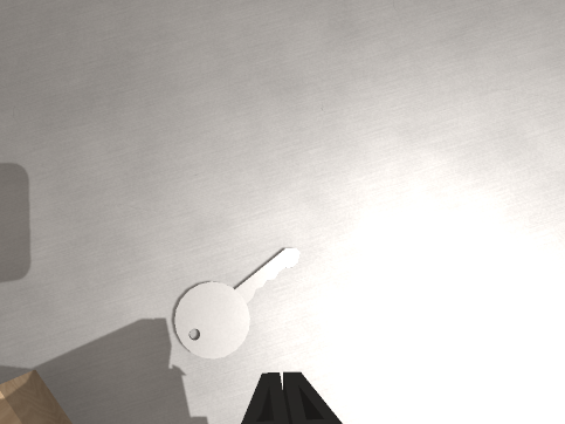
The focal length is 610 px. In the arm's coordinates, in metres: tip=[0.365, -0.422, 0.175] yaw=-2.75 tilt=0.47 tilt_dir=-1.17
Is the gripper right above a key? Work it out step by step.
Key: pixel (224, 310)
Where the gripper would land: (261, 348)
Offset right in the image ≈ -0.013 m
Offset up in the image ≈ 0.014 m
Image right, in the arm's axes = (cos(yaw), sin(yaw)) = (cos(-2.75), sin(-2.75)) = (-0.924, -0.382)
Image up, in the arm's axes = (-sin(yaw), cos(yaw)) = (0.382, -0.924)
Move = offset right * image right + offset up * image up = -0.013 * (-0.924, -0.382) + 0.014 * (0.382, -0.924) = (0.017, -0.008) m
Goal = tip + move = (0.365, -0.422) + (0.017, -0.008) = (0.382, -0.430) m
Distance to move = sqrt(0.017^2 + (-0.008)^2) = 0.019 m
Lined up (within 0.02 m)? 0.019 < 0.02, so yes
